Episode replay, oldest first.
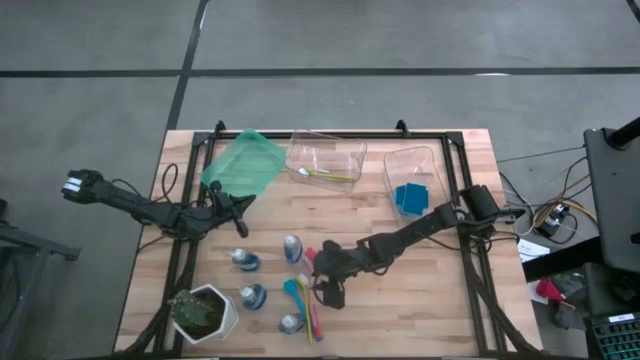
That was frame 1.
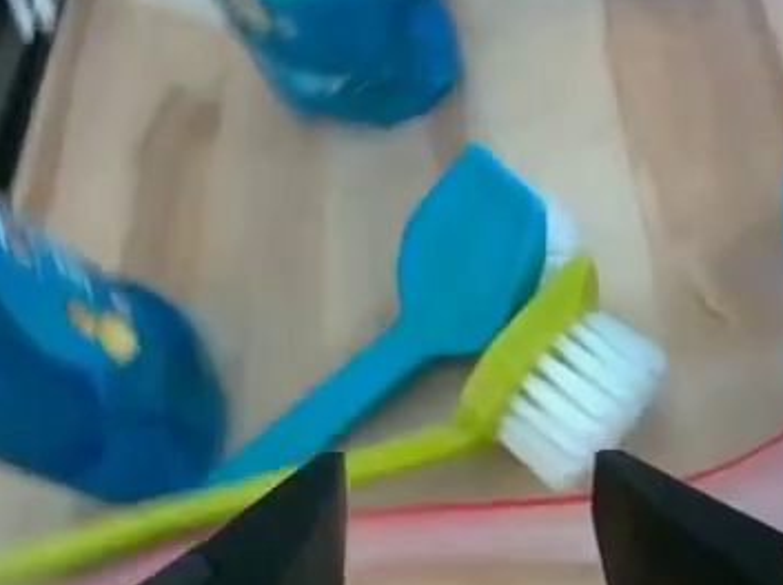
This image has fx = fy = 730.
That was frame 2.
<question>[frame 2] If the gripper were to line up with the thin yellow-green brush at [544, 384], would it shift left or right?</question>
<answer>Right.</answer>
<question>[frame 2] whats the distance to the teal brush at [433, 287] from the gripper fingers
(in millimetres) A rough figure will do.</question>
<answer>76mm.</answer>
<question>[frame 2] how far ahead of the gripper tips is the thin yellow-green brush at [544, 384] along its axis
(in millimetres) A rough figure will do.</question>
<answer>34mm.</answer>
